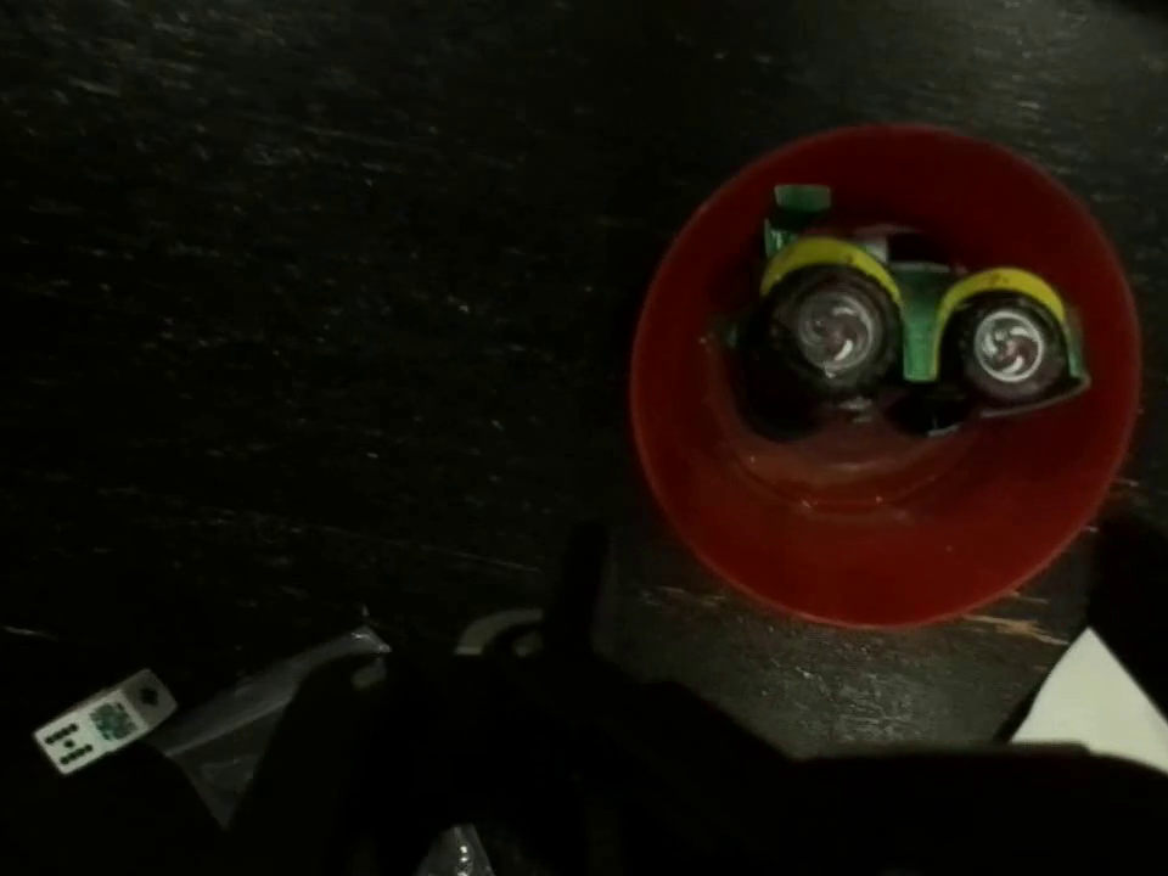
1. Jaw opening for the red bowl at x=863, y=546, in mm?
120 mm
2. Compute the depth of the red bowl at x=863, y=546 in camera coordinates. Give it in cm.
24.9 cm
